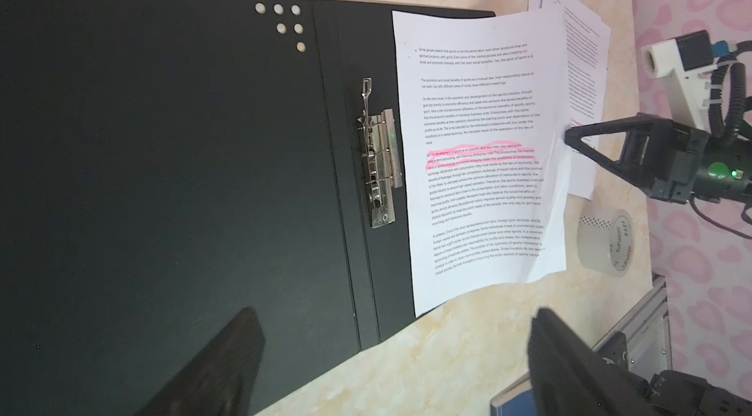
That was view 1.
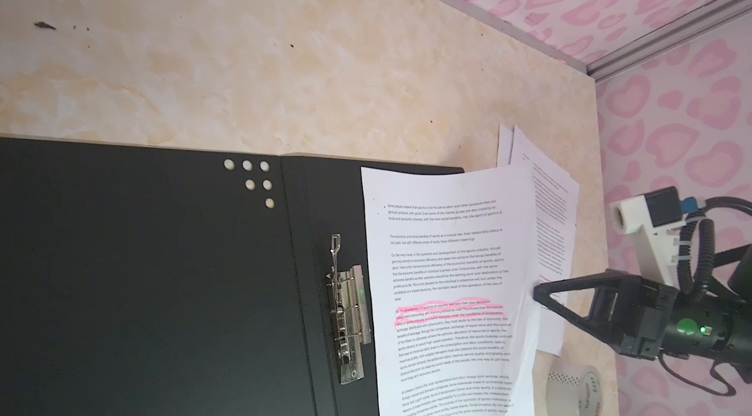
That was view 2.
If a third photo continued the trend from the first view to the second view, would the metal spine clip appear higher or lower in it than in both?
Lower.
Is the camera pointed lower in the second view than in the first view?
No.
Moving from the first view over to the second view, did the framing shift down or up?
Up.
